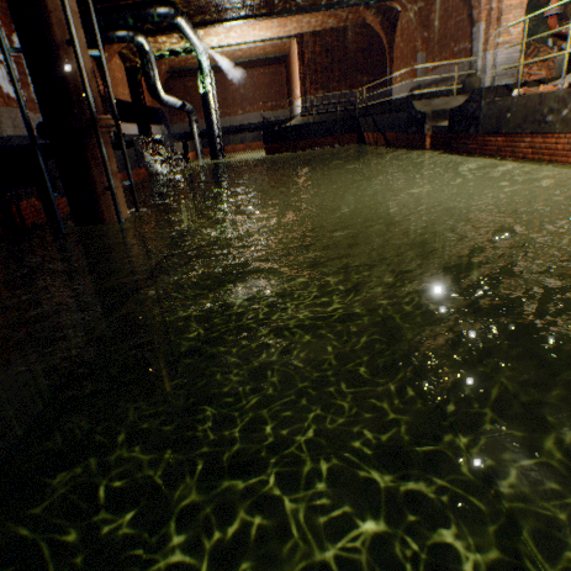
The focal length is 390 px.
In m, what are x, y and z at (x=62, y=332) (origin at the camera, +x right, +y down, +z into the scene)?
(-4.93, 1.03, 8.29)

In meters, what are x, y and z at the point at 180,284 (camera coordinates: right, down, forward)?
(-3.93, -0.03, 14.37)

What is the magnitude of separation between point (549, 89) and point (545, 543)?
7902mm

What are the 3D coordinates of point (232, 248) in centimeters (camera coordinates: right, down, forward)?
(-274, -184, 1983)

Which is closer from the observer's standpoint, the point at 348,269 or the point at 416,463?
the point at 416,463

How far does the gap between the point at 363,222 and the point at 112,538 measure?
1718cm

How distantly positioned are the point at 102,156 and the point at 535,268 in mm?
8383

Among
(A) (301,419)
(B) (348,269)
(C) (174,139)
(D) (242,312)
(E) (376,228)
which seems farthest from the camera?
(C) (174,139)

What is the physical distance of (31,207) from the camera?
775 centimetres

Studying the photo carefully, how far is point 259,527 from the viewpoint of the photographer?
5648 millimetres

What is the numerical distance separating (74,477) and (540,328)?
9.01 m

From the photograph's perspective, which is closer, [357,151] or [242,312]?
[242,312]

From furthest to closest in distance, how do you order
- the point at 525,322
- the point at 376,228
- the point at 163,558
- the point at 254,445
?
the point at 376,228 > the point at 525,322 > the point at 254,445 > the point at 163,558

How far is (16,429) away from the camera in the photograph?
6192 millimetres

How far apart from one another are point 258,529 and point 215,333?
628 centimetres

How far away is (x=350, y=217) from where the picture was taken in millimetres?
21576

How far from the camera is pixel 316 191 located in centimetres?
2230

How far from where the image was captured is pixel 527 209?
8.44 m

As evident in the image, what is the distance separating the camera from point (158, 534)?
545 cm

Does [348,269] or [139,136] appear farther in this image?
[139,136]

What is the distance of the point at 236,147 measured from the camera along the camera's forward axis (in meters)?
30.6

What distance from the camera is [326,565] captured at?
511 centimetres

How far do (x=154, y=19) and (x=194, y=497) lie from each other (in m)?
15.6
